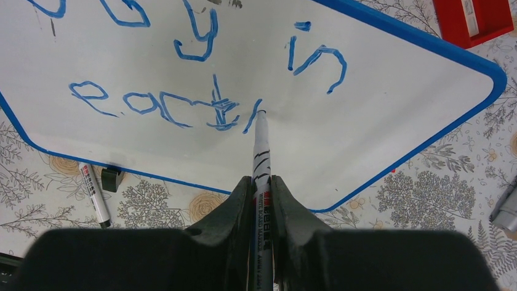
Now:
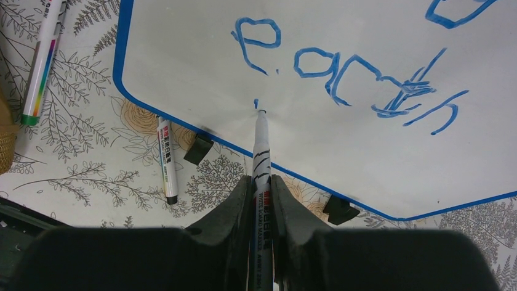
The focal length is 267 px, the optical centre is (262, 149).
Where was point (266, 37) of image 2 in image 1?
[96, 93]
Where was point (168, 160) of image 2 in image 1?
[92, 193]
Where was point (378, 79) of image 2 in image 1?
[191, 104]
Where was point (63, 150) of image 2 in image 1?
[9, 199]
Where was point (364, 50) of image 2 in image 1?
[163, 86]
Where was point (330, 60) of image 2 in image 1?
[148, 98]
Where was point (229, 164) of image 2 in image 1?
[150, 186]
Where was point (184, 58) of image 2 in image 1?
[57, 116]
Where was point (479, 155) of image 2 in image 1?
[323, 144]
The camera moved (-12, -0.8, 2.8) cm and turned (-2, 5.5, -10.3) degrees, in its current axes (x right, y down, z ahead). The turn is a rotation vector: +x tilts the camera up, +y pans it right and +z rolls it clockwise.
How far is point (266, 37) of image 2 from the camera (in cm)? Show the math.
In image 1: (96, 93)
Lens distortion: small
Corrected for the turn = (96, 93) rotated by (2, -5.5, 10.3) degrees = (71, 46)
Shift in x = 71 - 266 = -195 px
Pixels from centre = 71 - 262 = -191 px
Depth = (focal length * move right - pixels from centre * move ahead) / shift = (267 * (-12) - (-191) * 2.8) / (-195) = (-3204 - (-534.8)) / (-195) = -2669.2 / (-195) = 13.7 cm
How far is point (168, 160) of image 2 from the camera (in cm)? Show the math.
In image 1: (92, 193)
Lens distortion: small
Corrected for the turn = (92, 193) rotated by (2, -5.5, 10.3) degrees = (49, 151)
Shift in x = 49 - 168 = -119 px
Pixels from centre = 49 - 262 = -213 px
Depth = (focal length * move right - pixels from centre * move ahead) / shift = (267 * (-12) - (-213) * 2.8) / (-119) = (-3204 - (-596.4)) / (-119) = -2607.6 / (-119) = 21.9 cm
